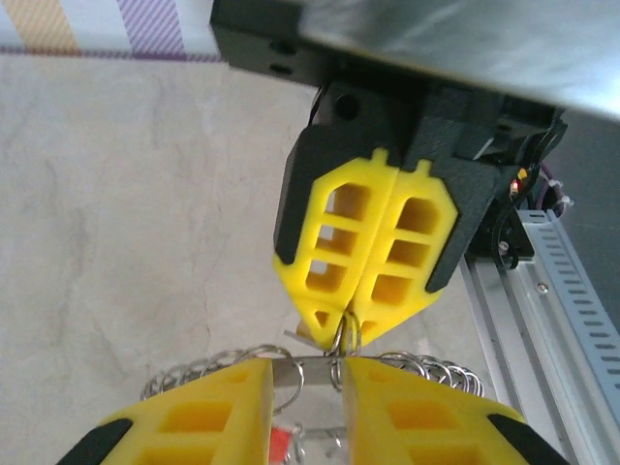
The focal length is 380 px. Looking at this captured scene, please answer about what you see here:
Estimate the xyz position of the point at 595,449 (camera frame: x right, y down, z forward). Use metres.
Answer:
(0.216, 0.160, 0.281)

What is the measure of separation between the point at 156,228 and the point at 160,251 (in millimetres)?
31

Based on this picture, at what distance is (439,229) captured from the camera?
0.329 ft

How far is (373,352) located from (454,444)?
10.69 inches

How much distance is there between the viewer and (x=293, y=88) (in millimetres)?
561

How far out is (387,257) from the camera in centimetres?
11.1

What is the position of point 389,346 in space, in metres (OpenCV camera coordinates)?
(0.073, 0.096, 0.323)

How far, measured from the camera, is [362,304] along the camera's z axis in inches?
4.36

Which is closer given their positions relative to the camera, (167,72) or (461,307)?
(461,307)

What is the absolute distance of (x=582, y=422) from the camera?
0.958 feet

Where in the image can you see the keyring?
(341,337)

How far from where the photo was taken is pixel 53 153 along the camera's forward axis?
17.82 inches

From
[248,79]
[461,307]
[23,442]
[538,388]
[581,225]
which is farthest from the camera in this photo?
[248,79]

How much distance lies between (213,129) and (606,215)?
1.575 ft

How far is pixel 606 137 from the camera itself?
51.7 cm

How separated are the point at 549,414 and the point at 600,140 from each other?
40.3 centimetres

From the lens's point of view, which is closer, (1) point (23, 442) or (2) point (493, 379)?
(1) point (23, 442)

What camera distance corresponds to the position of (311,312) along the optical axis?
4.38 inches
